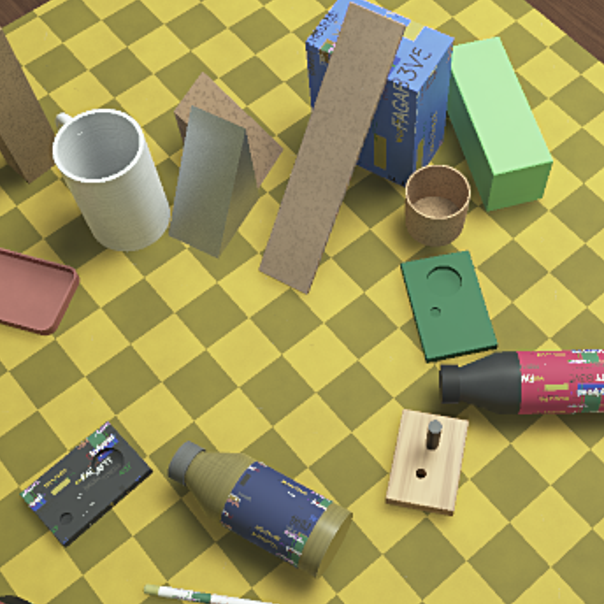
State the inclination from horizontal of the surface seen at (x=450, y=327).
about 0°
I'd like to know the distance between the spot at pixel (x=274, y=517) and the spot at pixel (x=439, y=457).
about 134 mm
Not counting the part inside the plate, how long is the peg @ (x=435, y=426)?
about 40 mm
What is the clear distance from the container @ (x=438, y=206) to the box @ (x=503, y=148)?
about 19 mm
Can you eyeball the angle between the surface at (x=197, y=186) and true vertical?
about 36°
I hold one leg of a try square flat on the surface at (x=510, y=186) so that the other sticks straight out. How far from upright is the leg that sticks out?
about 90°
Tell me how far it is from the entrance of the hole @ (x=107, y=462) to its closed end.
about 7 mm
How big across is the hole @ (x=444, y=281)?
about 29 mm
